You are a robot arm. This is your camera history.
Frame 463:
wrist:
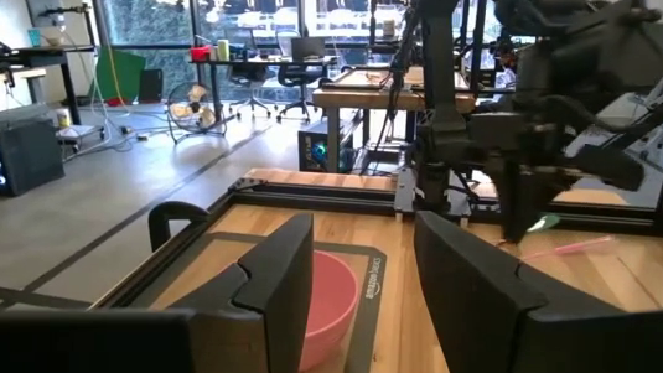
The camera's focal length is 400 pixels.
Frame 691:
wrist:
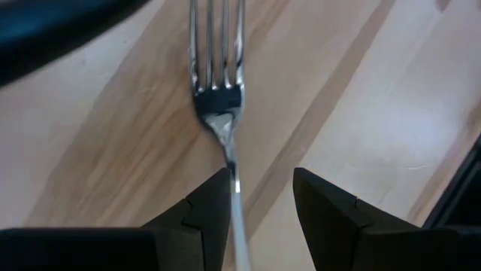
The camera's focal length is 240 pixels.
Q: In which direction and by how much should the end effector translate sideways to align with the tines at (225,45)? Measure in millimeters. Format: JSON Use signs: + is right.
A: {"right_mm": -19}
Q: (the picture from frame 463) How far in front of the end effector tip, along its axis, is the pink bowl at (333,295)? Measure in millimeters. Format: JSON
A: {"value_mm": 263}
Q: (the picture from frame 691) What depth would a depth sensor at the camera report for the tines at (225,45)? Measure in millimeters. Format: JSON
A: {"value_mm": 125}
